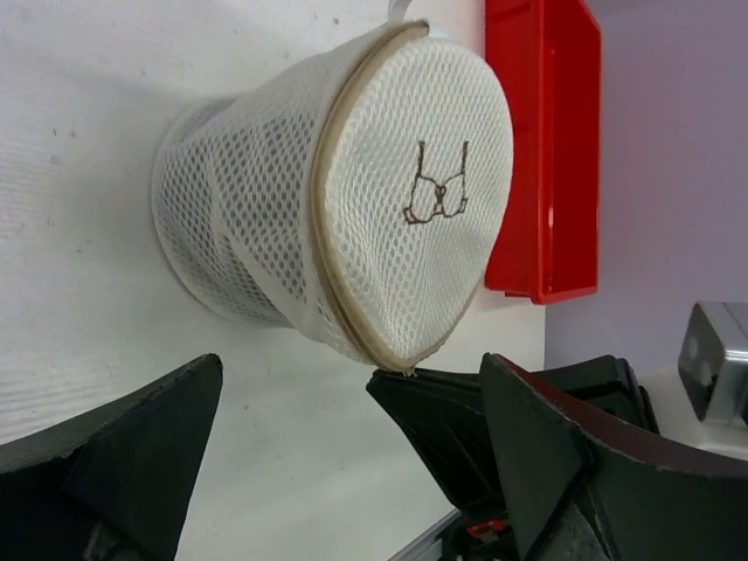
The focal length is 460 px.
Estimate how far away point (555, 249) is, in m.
0.793
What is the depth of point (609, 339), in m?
0.779
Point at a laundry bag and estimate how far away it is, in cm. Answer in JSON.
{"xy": [329, 201], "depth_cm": 17.2}
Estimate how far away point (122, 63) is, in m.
0.243
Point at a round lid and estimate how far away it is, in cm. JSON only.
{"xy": [409, 189], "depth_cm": 20.0}
